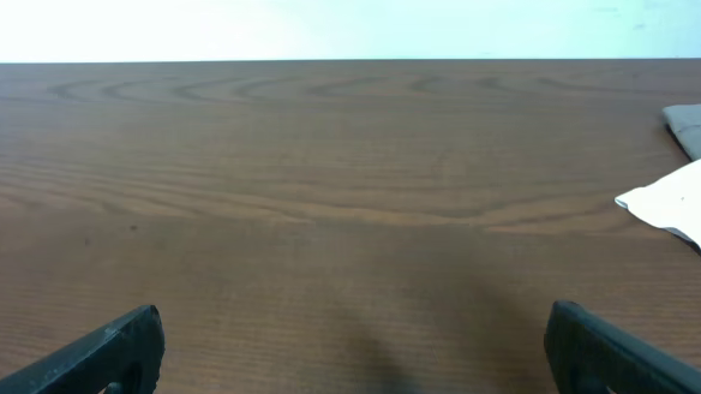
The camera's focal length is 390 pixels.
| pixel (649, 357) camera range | 2.6in |
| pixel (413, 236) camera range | 12.4in |
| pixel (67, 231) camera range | 13.5in |
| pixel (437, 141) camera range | 16.3in |
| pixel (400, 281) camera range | 11.2in |
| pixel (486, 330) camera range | 9.9in |
